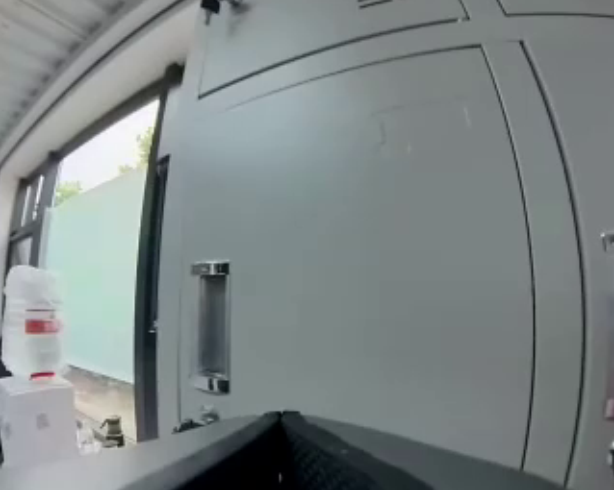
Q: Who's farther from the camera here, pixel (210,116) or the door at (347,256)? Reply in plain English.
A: Pixel (210,116) is the farther one.
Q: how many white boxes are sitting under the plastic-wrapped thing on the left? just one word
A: one
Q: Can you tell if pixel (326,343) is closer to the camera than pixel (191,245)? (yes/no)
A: Yes.
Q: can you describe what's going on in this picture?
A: the camera is up close to a big grey cabinet with closed panels and a shiny recessed handle. on the left there's a dark-framed window with some greenery outside, and a white box with something wrapped in clear plastic on top. dark gripper parts poke in from the bottom edge.
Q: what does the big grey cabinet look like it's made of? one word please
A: metal
